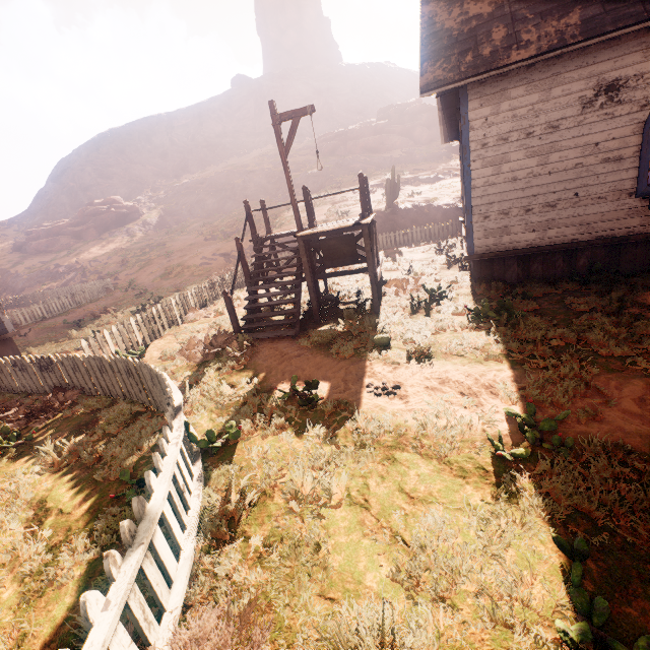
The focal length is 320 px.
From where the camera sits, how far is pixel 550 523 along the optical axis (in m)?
2.78

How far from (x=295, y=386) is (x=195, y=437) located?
1.72 metres

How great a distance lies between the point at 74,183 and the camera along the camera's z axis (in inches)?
2146

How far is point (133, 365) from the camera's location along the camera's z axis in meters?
5.99

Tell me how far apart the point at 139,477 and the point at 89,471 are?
1.11 meters

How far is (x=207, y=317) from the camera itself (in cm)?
1210

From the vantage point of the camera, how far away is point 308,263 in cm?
848

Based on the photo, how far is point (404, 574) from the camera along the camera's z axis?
257 cm

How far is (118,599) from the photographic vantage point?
2.02m

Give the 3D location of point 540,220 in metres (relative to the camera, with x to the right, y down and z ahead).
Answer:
(5.31, -2.56, 8.00)

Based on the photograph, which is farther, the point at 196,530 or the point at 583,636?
the point at 196,530

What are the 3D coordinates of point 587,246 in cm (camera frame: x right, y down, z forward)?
(629, -188, 778)

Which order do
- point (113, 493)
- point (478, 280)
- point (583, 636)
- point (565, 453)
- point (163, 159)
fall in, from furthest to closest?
point (163, 159) → point (478, 280) → point (113, 493) → point (565, 453) → point (583, 636)

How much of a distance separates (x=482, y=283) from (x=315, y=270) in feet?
15.6

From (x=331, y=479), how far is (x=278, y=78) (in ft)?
261

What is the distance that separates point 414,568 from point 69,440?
621cm

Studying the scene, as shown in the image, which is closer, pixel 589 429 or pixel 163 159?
pixel 589 429

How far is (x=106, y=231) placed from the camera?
142ft

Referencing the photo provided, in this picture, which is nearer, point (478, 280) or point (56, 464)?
point (56, 464)

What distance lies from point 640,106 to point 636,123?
1.01 feet

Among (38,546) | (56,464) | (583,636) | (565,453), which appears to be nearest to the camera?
(583,636)

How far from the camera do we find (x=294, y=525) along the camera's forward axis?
3.25m

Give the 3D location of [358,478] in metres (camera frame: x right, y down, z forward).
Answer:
(0.37, 1.72, 3.63)
